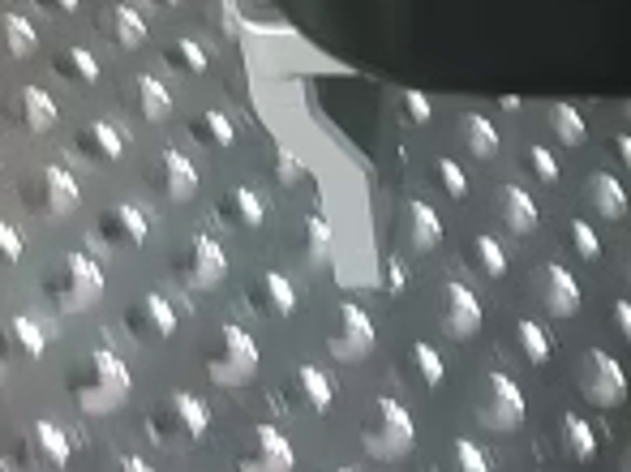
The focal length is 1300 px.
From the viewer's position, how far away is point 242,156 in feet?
0.806

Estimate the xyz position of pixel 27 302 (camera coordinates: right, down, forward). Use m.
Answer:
(-0.045, 0.010, 0.220)

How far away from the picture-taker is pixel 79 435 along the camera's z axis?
0.206 m

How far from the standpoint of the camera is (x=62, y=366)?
0.213m

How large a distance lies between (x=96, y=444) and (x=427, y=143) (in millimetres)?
87

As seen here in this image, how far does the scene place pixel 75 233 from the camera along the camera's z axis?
0.754ft

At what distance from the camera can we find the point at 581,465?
0.212 meters

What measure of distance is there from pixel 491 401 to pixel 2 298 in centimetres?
8.0

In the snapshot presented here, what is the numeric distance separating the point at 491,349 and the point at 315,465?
3.8 centimetres

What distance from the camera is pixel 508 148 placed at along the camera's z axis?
0.256 meters

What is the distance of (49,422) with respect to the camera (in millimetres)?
207

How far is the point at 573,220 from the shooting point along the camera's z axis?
0.246 metres

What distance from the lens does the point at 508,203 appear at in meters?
0.248

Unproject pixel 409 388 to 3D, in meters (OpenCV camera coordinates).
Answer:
(0.016, 0.025, 0.218)

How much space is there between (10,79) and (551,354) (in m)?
0.110

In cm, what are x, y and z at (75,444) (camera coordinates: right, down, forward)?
(-3.5, 3.1, 20.5)
